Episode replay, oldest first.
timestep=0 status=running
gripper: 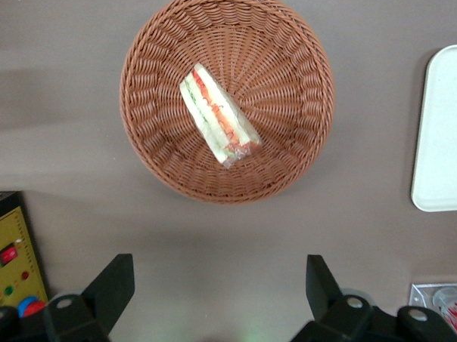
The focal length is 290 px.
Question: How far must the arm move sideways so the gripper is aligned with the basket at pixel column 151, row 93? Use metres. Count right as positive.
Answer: -0.123

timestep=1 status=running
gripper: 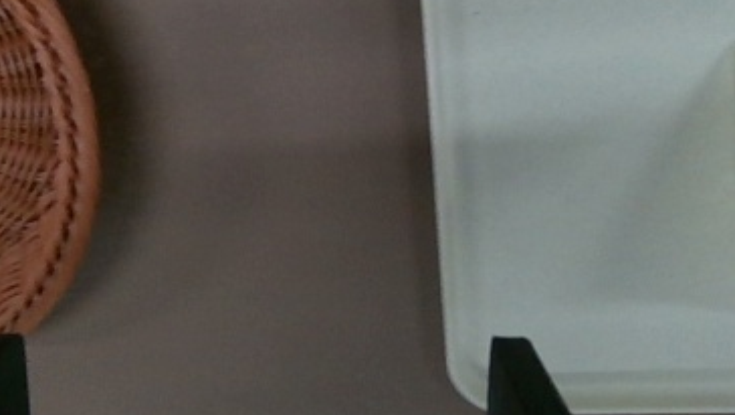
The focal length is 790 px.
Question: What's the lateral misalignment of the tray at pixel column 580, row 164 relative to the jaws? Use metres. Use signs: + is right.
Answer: 0.141

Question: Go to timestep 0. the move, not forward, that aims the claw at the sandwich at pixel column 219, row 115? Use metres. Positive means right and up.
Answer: [-0.017, 0.078]

